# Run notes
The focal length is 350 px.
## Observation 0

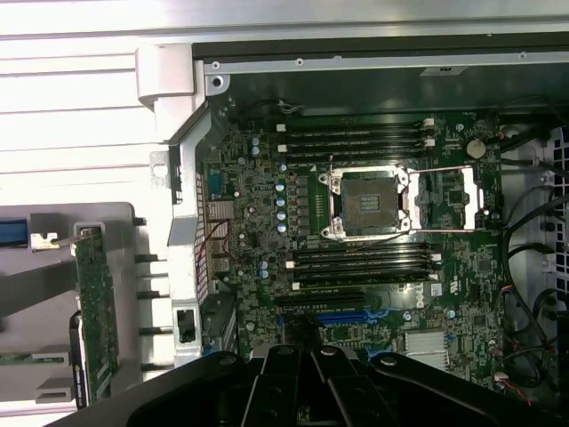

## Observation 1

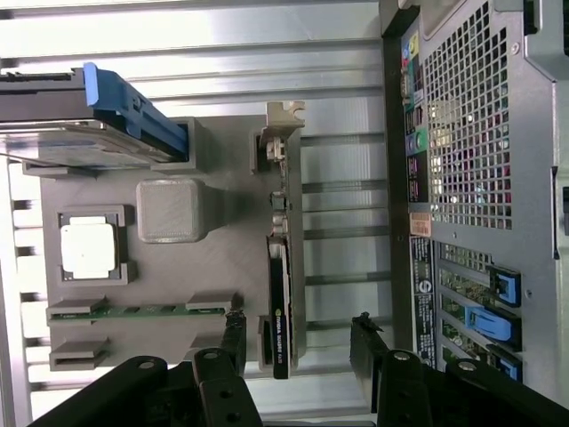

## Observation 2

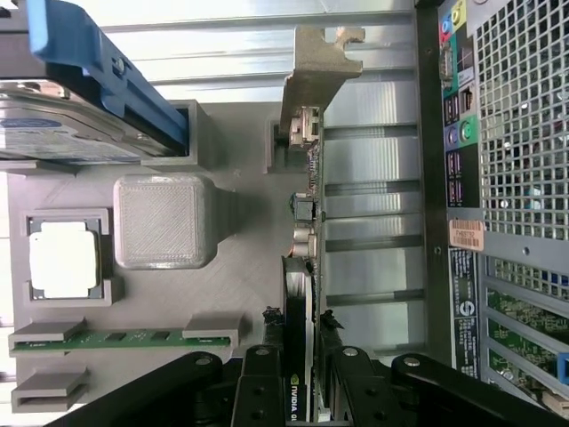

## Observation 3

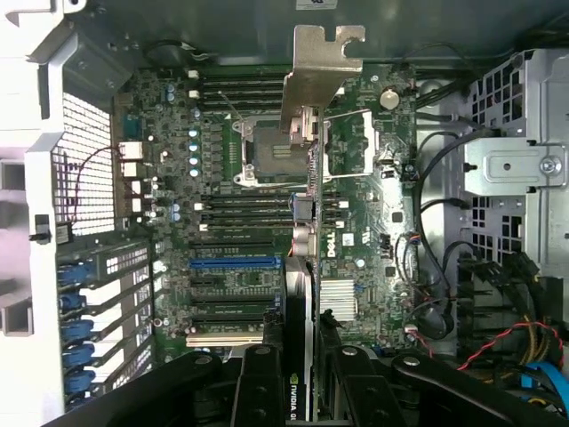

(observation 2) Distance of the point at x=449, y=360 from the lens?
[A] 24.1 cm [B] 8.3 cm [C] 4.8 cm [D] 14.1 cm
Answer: [A] 24.1 cm
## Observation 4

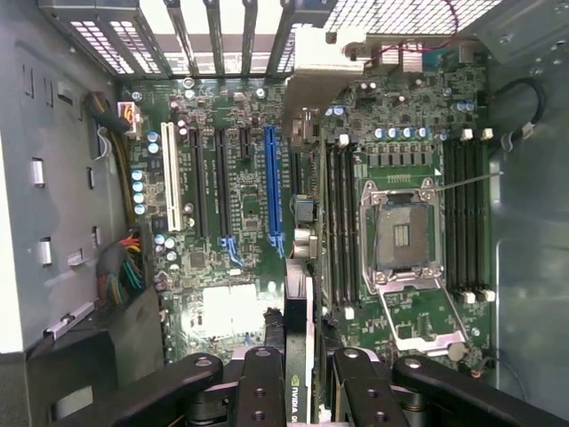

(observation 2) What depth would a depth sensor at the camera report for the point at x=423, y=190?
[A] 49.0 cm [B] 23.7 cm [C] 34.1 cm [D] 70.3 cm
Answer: [B] 23.7 cm
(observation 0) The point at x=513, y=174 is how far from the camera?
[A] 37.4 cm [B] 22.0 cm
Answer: [A] 37.4 cm
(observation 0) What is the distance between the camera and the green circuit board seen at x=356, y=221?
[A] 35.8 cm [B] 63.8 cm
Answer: [A] 35.8 cm
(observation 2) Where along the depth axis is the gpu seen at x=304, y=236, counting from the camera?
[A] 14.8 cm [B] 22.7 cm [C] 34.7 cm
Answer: [A] 14.8 cm
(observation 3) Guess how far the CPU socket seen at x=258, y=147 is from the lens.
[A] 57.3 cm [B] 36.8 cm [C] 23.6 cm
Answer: [B] 36.8 cm
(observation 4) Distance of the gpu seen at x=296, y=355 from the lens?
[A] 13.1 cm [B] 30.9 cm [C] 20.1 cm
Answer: [A] 13.1 cm
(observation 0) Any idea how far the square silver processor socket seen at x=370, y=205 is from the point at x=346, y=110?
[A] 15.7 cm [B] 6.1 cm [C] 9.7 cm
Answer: [C] 9.7 cm
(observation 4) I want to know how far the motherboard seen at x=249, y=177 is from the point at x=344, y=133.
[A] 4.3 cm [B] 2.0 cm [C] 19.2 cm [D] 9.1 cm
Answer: [D] 9.1 cm
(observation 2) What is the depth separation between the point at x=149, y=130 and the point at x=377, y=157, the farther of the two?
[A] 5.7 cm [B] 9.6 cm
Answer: [B] 9.6 cm
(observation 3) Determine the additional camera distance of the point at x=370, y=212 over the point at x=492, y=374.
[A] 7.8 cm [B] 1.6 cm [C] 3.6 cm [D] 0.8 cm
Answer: [A] 7.8 cm
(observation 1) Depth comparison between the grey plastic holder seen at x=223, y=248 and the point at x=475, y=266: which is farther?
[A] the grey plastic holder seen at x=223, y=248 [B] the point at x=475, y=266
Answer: [A] the grey plastic holder seen at x=223, y=248
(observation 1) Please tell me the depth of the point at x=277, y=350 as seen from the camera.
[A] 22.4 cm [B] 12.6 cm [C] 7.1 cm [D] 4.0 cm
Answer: [A] 22.4 cm
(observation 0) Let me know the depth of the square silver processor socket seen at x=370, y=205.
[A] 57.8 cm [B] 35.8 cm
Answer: [B] 35.8 cm
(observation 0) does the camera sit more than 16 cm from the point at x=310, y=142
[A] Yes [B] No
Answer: [A] Yes
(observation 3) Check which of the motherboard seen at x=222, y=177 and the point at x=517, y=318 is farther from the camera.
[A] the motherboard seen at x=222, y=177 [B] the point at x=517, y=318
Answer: [A] the motherboard seen at x=222, y=177
